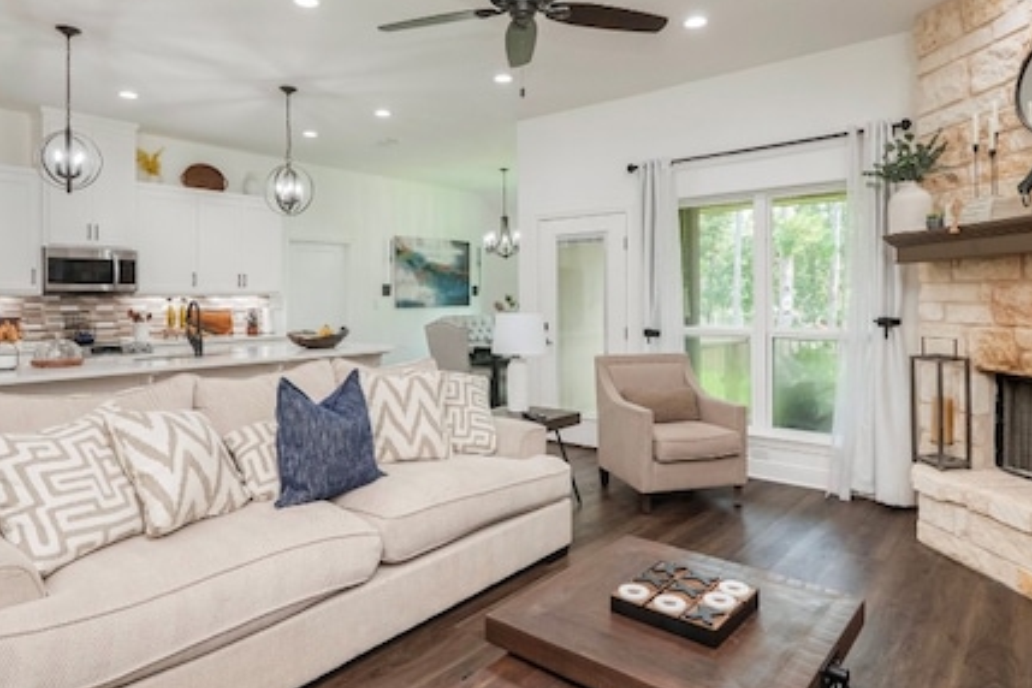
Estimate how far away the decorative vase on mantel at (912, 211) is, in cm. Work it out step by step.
Endpoints: (910, 181), (910, 232)
Real span ≈ 29.5 cm
Span in the image = 232 − 181 = 51 px
Focal length ≈ 660 px
Depth = focal length × real span / span in the image = 660 × 29.5 / 51 = 381.8 cm
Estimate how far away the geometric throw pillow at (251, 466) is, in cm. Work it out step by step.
Endpoints: (253, 422), (257, 502)
Real span ≈ 32.6 cm
Span in the image = √((257 − 253)² + (502 − 422)²) = 80 px
Depth = focal length × real span / span in the image = 660 × 32.6 / 80 = 268.9 cm
